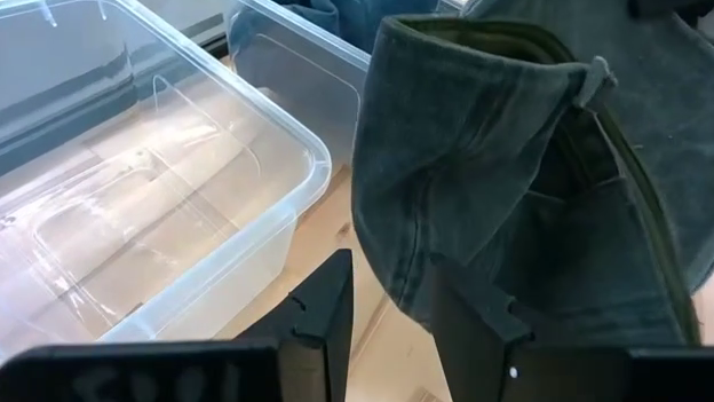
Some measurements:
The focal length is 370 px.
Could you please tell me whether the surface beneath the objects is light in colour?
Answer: Yes, it is.
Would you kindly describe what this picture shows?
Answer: A black two-fingered gripper is near a dark, bluish-green fabric item, with an empty clear plastic bin on the left and another clear bin behind it, on a light wooden surface.
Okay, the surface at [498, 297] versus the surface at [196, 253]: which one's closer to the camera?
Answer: The surface at [498, 297]
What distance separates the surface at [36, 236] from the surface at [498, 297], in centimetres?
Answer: About 38.1 cm
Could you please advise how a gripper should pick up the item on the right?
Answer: Pinch a fold of the fabric firmly.
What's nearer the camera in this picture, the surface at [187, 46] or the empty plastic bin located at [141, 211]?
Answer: The surface at [187, 46]
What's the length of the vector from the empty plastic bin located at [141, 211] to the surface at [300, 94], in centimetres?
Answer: About 19.2 cm
